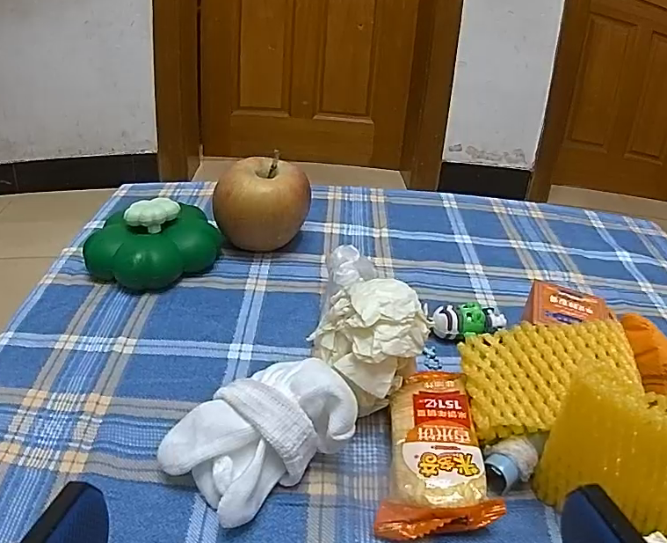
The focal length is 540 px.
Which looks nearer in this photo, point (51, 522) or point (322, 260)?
point (51, 522)

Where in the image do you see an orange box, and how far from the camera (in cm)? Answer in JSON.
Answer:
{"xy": [570, 304], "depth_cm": 27.3}

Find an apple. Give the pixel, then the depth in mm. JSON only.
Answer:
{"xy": [263, 202], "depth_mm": 359}

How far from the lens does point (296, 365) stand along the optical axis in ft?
0.742

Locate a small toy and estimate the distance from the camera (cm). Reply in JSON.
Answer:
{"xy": [465, 319], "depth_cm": 30.4}

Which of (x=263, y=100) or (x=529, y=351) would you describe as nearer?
(x=529, y=351)

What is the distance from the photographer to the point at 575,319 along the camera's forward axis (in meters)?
0.260

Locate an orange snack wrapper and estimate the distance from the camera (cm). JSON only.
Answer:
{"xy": [438, 454], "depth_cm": 20.9}

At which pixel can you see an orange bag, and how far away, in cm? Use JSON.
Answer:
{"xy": [654, 352], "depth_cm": 22.3}

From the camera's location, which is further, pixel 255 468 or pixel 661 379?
pixel 661 379

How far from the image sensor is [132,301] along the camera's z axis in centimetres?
32.6

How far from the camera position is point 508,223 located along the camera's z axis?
0.463 meters

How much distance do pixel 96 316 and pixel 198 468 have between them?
5.96 inches

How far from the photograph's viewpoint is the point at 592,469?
183 millimetres

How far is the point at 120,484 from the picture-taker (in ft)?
0.683

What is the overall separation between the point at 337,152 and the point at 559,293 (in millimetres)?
1852

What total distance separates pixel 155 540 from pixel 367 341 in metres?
0.120

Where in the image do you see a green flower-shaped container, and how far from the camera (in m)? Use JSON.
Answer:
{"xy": [153, 246], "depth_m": 0.336}

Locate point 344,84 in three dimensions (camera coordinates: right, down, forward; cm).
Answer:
(4.1, -70.0, 193.5)

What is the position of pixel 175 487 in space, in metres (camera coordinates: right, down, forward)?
(-0.068, 0.090, 0.210)

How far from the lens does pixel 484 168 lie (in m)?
1.893

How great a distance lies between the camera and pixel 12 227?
160.5 centimetres

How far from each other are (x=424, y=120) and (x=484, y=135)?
22.5cm
